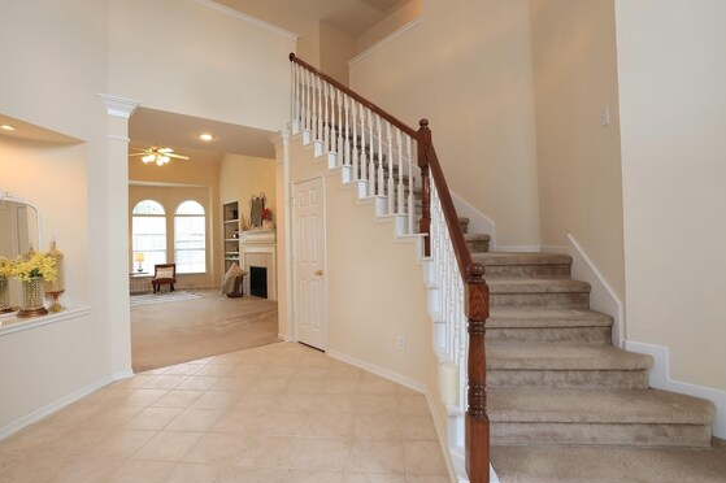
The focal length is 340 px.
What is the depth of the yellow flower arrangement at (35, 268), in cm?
283.8
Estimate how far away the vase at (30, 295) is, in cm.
282.8
